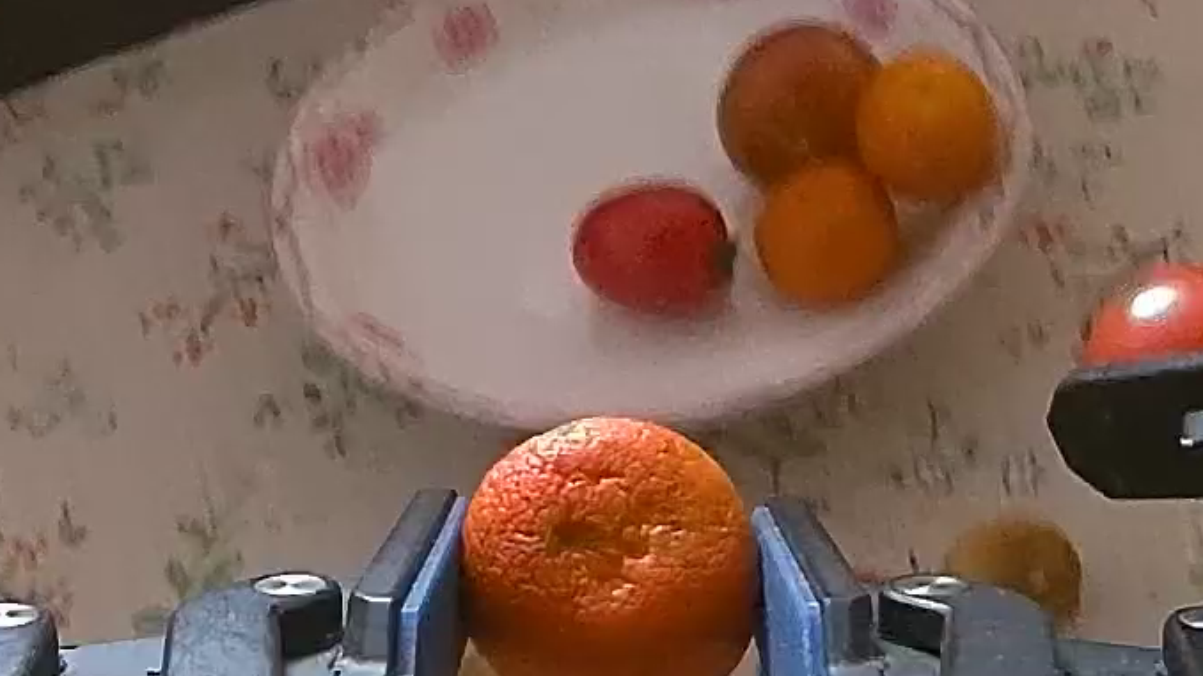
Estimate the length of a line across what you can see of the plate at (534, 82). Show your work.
Physical span ≈ 17.9 cm
Edges: (274, 180), (1028, 165)
Span in the image = sqrt((1028 - 274)^2 + (180 - 165)^2) = 754 px
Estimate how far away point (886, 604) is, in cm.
11.4
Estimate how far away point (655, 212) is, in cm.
29.3
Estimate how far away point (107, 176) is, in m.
0.384
